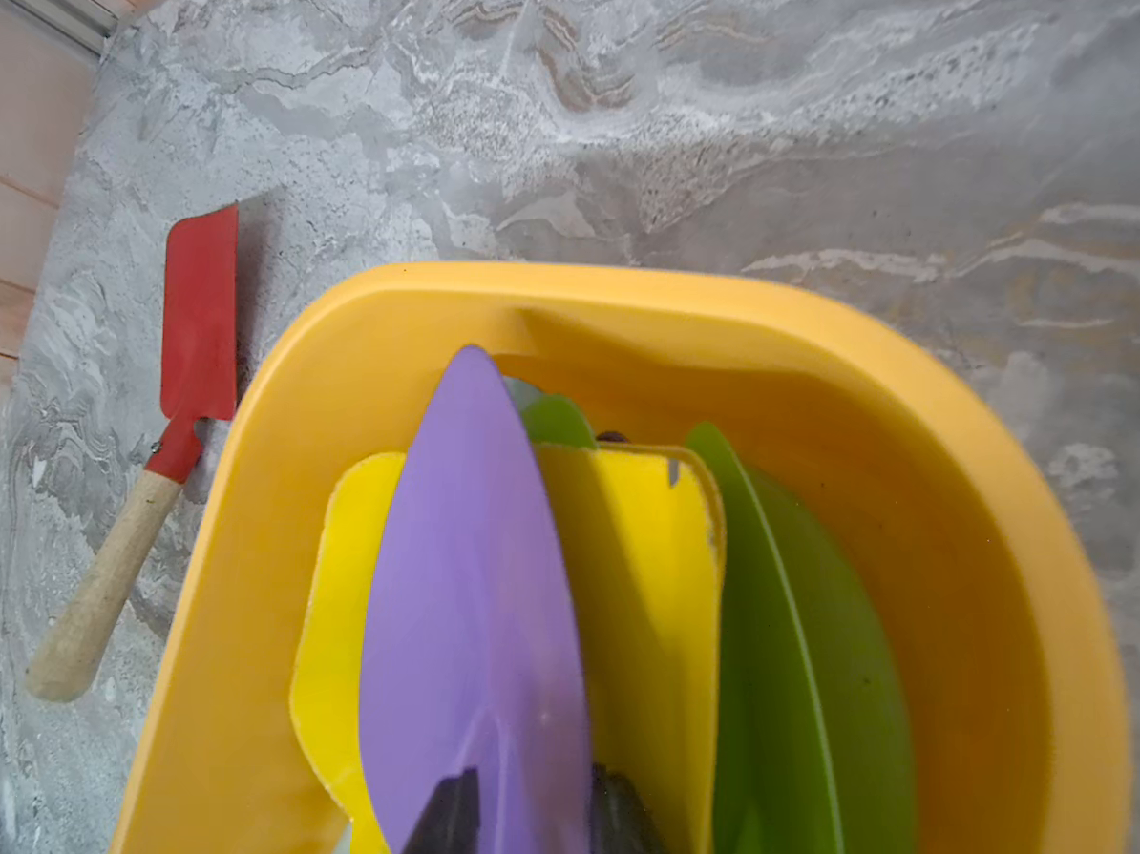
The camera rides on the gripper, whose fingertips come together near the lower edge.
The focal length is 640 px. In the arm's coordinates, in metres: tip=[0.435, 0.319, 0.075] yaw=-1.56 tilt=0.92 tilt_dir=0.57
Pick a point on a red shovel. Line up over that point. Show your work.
Red shovel: pixel (203, 239)
Where the gripper would land: (543, 809)
Error right in the image ≈ -0.215 m
Error up in the image ≈ 0.186 m
Image right, in the arm's axes = (cos(yaw), sin(yaw)) = (cos(-1.56), sin(-1.56)) = (0.011, -1.000)
Image up, in the arm's axes = (-sin(yaw), cos(yaw)) = (1.000, 0.011)
Move = error right * image right + error up * image up = -0.215 * (0.011, -1.000) + 0.186 * (1.000, 0.011) = (0.184, 0.217) m
Goal = tip + move = (0.435, 0.319) + (0.184, 0.217) = (0.619, 0.536) m
Distance to move = sqrt(0.184^2 + 0.217^2) = 0.285 m
Already lined up (within 0.02 m)? 0.285 >= 0.02, so no
